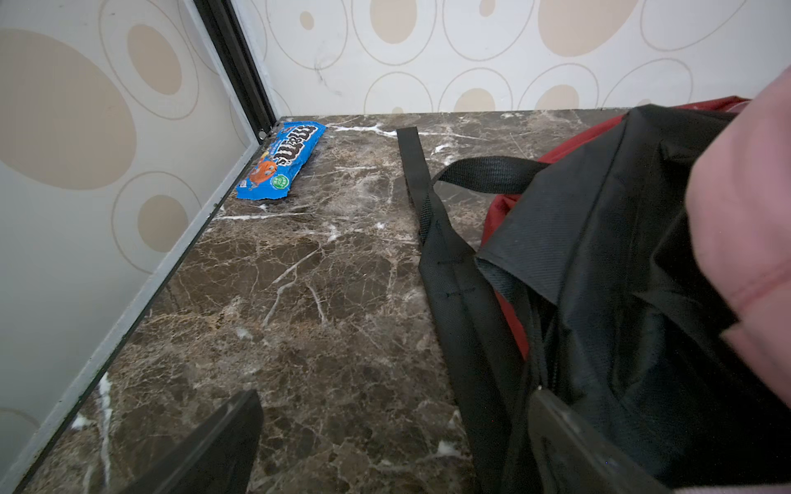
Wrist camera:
the backpack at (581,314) z-depth (metres)	0.127
jaw alignment to the blue candy packet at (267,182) (metres)	left 0.127, up 0.015
the backpack side-to-side offset relative to the gripper (metres)	right 0.086
fingers to the blue candy packet forward along the approach axis (metres)	0.216
